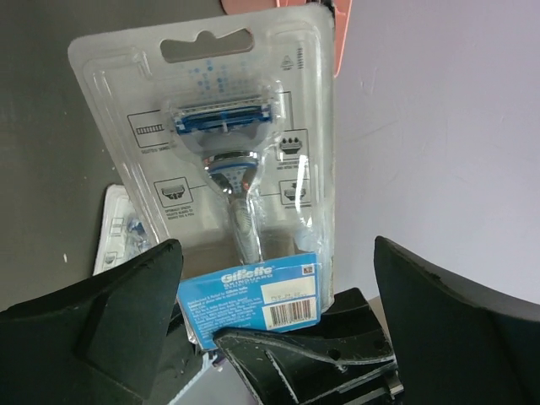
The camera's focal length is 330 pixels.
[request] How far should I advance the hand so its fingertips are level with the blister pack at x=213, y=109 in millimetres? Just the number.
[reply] 39
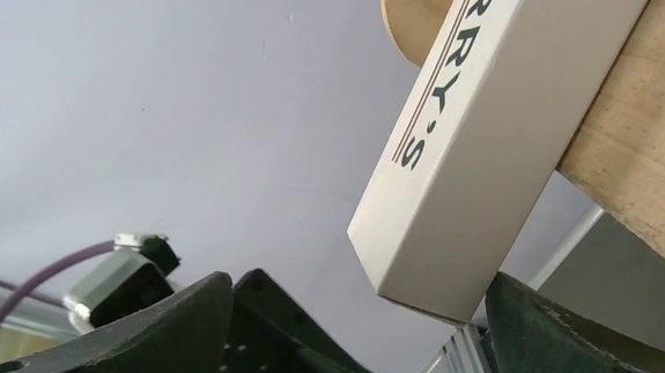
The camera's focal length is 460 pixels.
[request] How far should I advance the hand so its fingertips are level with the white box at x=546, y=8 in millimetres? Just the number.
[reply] 35
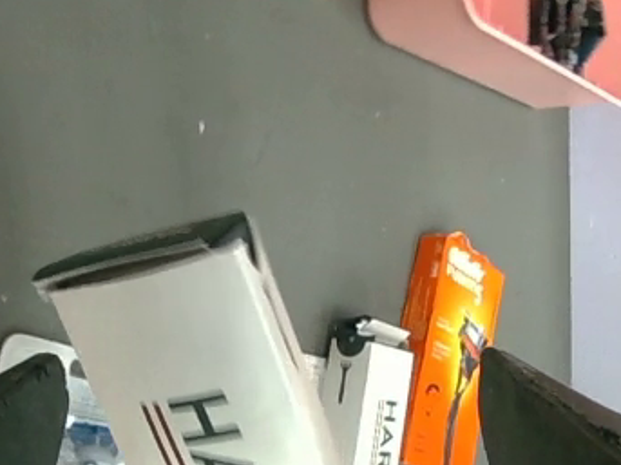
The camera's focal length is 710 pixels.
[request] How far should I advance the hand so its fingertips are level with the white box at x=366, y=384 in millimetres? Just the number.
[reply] 157
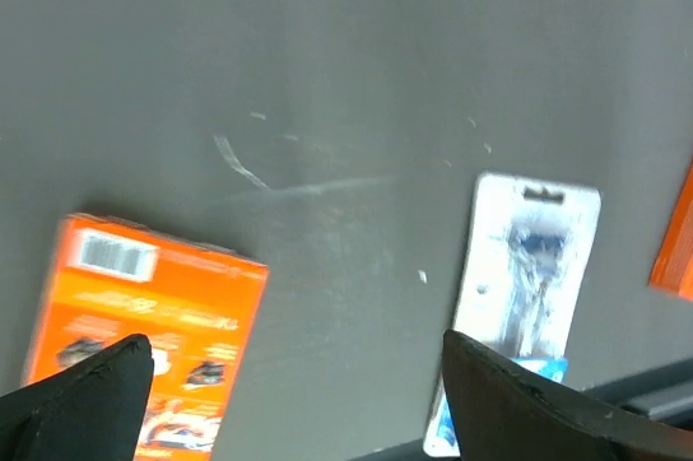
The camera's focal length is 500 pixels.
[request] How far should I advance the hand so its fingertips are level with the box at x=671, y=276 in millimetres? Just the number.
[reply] 162
